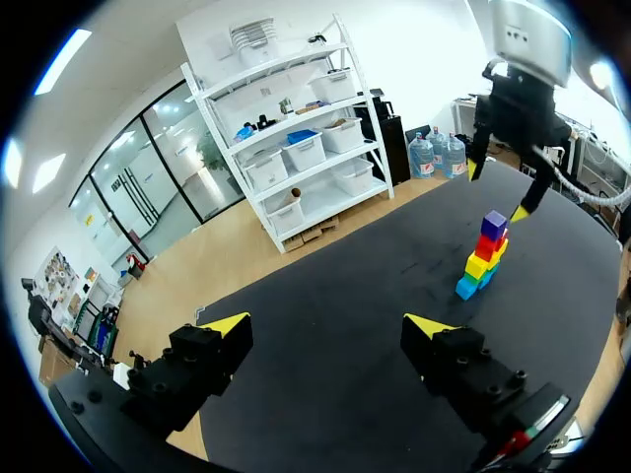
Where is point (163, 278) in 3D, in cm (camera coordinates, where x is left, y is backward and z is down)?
(207.4, -203.3, 47.8)

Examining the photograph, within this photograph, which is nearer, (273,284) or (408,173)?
(273,284)

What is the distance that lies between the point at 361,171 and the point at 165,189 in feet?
8.820

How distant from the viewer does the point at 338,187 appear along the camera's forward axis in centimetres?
186.1

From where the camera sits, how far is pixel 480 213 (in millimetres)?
426

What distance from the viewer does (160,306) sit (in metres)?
1.635

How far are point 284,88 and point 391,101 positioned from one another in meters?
1.053

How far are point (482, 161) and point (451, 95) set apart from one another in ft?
8.512

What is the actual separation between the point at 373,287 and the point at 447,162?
1803 millimetres

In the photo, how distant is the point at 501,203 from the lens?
421 millimetres

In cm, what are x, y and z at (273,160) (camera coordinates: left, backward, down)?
(34.9, -130.0, -54.7)

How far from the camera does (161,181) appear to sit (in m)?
2.185

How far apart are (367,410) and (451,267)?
0.303 metres

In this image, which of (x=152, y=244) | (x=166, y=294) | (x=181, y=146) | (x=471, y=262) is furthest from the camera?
(x=152, y=244)

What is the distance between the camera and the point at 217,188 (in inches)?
103.39

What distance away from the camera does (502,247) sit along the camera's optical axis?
0.246 metres

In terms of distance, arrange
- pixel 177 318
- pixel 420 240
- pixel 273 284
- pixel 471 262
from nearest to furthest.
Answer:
pixel 471 262 → pixel 420 240 → pixel 273 284 → pixel 177 318

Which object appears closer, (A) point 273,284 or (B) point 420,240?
(B) point 420,240

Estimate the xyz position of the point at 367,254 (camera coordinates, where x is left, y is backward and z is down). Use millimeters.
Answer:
(-94, -459, 31)

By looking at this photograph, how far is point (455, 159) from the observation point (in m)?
1.520

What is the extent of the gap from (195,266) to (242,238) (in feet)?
2.129

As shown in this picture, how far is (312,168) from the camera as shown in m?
1.415

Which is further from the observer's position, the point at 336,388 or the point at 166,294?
the point at 166,294
